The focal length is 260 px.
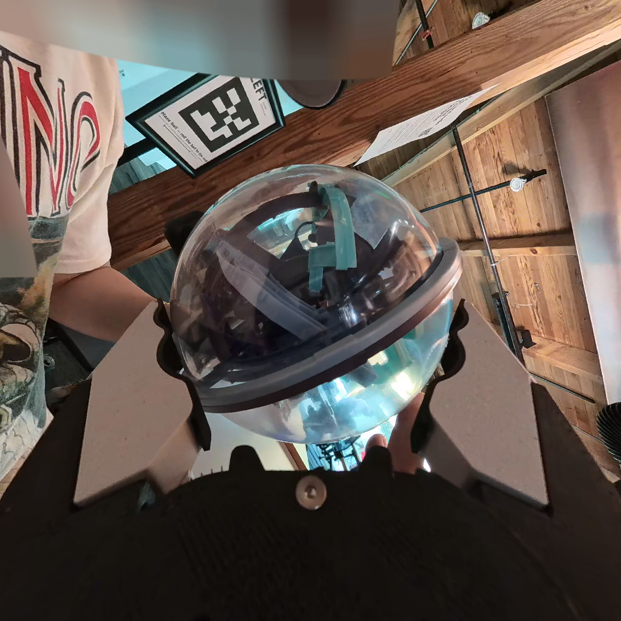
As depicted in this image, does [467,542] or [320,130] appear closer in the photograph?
[467,542]

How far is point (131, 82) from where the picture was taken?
237.0 cm

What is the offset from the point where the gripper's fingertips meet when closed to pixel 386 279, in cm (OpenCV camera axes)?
(2.9, 0.2, -5.1)

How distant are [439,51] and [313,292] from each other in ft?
3.839

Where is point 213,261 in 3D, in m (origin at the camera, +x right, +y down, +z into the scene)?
(-0.042, -0.021, 0.113)

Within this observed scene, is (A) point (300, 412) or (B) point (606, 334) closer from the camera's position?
(A) point (300, 412)

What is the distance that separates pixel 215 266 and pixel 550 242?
10.346ft

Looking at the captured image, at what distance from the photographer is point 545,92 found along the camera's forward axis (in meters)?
1.903

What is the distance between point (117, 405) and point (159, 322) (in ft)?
0.131

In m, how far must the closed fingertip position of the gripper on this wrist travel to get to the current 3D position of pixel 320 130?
0.872

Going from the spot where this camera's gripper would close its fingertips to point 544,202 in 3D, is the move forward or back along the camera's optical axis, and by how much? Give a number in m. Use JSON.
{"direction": "forward", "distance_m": 2.255}

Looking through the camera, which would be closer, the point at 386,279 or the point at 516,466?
the point at 516,466

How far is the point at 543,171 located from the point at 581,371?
1.881 metres

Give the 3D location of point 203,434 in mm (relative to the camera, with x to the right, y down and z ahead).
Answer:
(-30, 35, 73)

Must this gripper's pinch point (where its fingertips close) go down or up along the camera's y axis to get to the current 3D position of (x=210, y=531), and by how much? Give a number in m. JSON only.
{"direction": "down", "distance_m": 0.052}

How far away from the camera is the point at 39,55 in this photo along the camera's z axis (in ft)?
0.575

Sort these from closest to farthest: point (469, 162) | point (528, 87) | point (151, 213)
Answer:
1. point (151, 213)
2. point (528, 87)
3. point (469, 162)

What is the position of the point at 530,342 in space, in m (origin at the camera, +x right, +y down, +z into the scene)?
(2.528, 0.369, 2.988)

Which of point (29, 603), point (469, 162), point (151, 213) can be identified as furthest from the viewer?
point (469, 162)

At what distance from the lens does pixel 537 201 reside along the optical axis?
245.8 cm

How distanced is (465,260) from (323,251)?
434.1 cm

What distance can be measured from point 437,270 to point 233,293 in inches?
3.24

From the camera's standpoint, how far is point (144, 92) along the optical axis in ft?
6.851

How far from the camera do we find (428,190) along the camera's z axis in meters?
3.812

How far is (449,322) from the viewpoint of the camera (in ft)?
0.381

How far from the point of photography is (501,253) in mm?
2760

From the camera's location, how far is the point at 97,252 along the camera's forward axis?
1.121ft
